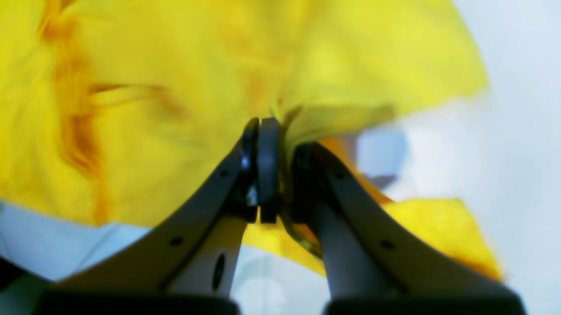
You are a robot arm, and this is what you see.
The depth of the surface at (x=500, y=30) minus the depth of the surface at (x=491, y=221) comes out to -3.1 centimeters.
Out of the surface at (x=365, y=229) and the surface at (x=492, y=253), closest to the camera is the surface at (x=365, y=229).
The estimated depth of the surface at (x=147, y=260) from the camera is 5.3 centimeters.
